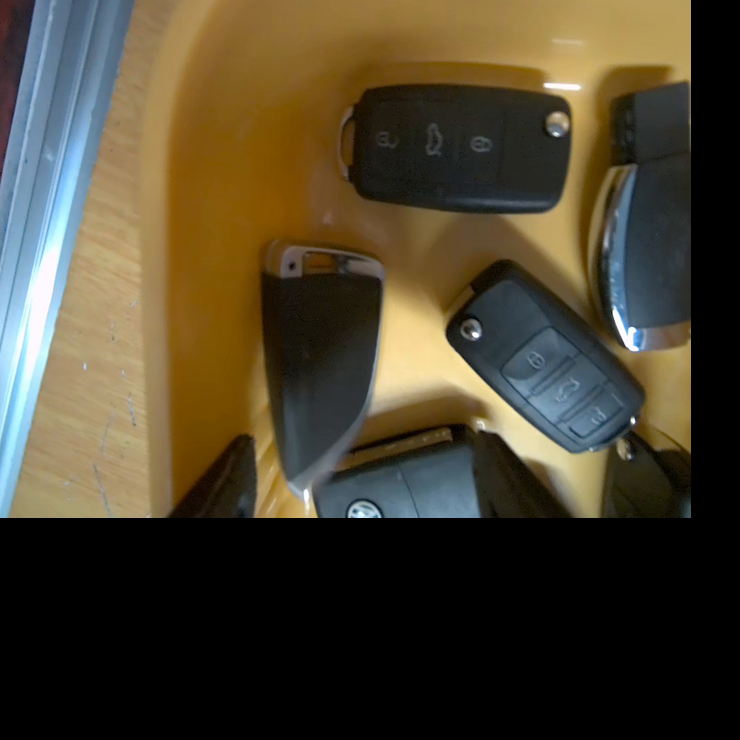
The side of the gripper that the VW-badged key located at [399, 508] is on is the right.
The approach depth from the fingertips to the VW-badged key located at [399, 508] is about 8 mm.
